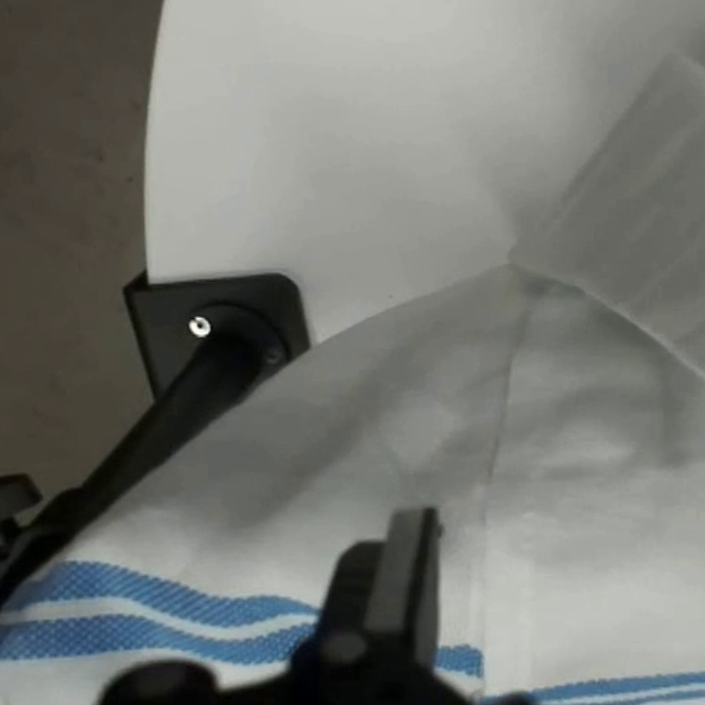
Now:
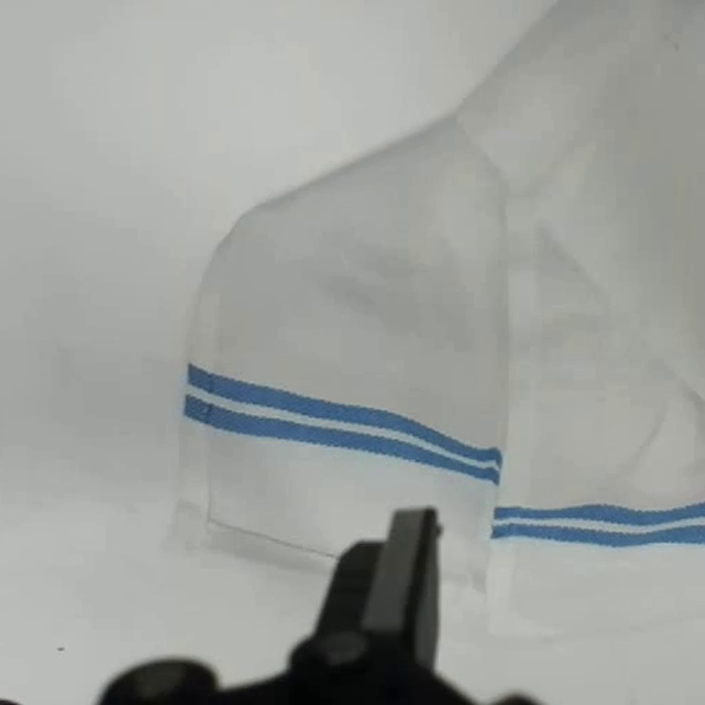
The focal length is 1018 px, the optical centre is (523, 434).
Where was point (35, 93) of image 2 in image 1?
out of view
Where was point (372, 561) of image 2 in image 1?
on the gripper
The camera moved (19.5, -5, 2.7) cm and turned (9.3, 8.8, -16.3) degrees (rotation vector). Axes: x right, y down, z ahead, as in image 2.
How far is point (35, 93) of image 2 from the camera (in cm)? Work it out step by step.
In image 1: out of view, so can't triangulate
Estimated depth ~ 40.8 cm
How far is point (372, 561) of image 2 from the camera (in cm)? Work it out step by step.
In image 1: it moves with the camera, so can't triangulate
Estimated depth ~ 14.7 cm
